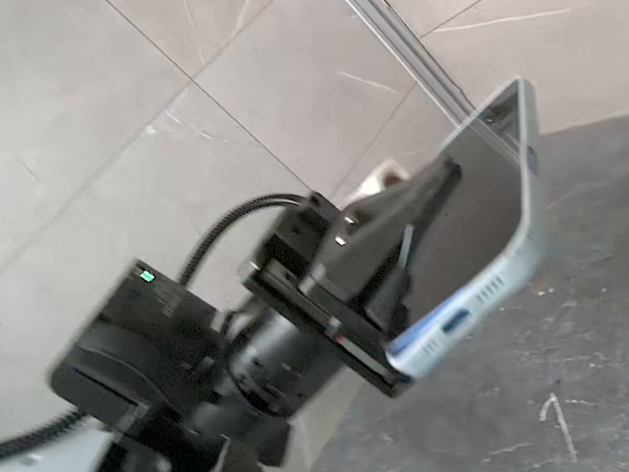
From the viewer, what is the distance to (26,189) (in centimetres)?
74.7

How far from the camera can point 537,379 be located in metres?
0.498

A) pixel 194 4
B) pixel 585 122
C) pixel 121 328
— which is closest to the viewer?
pixel 121 328

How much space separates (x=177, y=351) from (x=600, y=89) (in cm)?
63.1

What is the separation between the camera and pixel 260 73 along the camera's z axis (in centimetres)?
82.6

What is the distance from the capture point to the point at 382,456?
0.638 metres

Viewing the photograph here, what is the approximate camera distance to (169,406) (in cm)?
30.9

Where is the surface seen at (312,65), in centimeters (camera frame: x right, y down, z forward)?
(0.2, -25.4, 85.0)

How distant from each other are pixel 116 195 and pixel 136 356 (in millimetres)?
514

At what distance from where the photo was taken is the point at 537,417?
0.469m

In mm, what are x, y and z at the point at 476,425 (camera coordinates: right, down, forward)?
(165, 179, 533)

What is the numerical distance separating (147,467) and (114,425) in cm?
2.8

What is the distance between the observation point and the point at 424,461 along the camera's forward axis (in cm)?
56.9

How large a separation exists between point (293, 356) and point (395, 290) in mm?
65

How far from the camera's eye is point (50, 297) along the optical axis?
75.5 cm

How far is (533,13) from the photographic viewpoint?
64.6 centimetres

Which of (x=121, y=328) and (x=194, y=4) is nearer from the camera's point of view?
(x=121, y=328)

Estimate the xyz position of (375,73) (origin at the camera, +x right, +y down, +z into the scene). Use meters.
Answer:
(0.104, -0.259, 0.882)

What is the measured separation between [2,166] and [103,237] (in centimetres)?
13.1

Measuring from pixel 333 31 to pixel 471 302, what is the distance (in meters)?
0.774

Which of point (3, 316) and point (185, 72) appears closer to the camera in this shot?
point (3, 316)

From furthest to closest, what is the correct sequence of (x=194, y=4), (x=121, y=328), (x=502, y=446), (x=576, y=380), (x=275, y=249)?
(x=194, y=4) → (x=502, y=446) → (x=576, y=380) → (x=121, y=328) → (x=275, y=249)

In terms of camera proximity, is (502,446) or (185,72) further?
(185,72)
